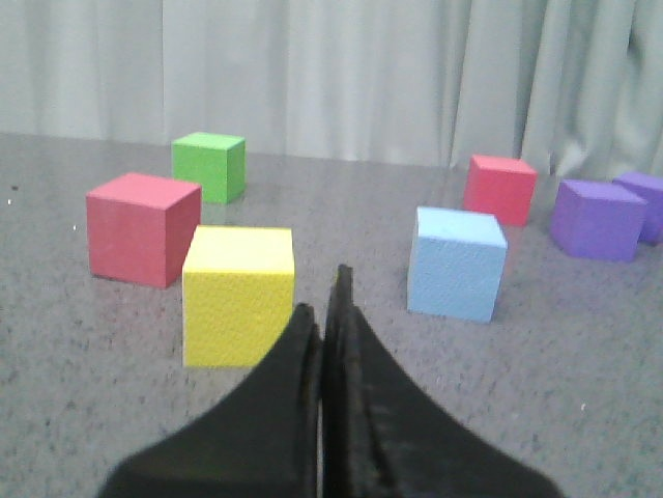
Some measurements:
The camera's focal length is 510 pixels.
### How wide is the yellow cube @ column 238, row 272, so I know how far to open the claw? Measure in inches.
2.3 inches.

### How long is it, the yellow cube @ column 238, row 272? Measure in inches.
3.3 inches.

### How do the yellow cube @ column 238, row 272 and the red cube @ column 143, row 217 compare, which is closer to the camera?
The yellow cube.

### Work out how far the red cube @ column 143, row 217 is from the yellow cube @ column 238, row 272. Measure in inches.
4.6 inches.

